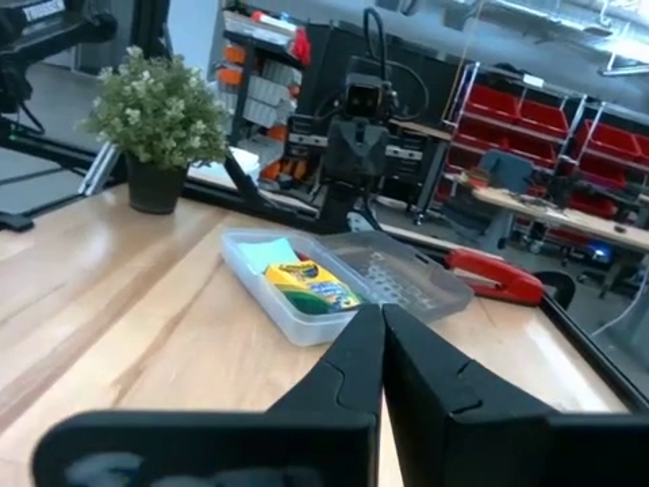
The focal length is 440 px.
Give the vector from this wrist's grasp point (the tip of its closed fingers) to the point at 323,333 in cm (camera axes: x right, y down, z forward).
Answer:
(-1.4, 6.7, 31.0)

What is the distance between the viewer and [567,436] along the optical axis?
0.112 ft

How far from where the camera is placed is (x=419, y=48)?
4637 mm

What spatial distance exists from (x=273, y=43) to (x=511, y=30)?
326.8 cm

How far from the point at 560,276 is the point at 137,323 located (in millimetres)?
691

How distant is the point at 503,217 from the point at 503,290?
8.072ft

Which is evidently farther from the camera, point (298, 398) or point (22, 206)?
point (22, 206)

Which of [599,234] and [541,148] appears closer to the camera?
[599,234]

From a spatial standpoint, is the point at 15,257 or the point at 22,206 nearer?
the point at 15,257

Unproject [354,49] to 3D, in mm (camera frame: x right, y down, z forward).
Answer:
(281, -1782, 4006)

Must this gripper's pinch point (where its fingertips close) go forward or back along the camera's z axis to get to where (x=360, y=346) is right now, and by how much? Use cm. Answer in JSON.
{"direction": "back", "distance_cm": 2.9}

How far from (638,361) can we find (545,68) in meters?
3.33

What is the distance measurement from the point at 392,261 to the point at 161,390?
40.3cm

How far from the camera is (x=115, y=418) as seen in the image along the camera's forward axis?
36 millimetres

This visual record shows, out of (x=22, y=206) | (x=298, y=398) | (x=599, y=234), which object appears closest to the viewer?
(x=298, y=398)

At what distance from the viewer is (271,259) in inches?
20.98

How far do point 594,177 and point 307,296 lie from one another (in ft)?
15.49

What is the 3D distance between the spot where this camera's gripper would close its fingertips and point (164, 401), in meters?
0.26

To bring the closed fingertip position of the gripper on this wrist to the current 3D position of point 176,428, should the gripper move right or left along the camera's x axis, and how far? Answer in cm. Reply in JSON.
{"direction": "left", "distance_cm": 2.5}

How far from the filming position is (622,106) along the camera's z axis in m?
4.64

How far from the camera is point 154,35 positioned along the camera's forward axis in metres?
0.66

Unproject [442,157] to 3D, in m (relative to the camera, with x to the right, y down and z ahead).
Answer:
(1.154, -0.836, 4.231)

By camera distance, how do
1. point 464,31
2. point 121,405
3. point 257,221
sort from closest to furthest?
point 121,405, point 257,221, point 464,31

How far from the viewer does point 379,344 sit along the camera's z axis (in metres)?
0.08

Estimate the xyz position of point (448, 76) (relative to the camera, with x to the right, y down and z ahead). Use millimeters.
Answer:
(1317, -1774, 4604)

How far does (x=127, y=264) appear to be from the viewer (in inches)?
19.08

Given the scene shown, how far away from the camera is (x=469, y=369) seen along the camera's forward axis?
70mm
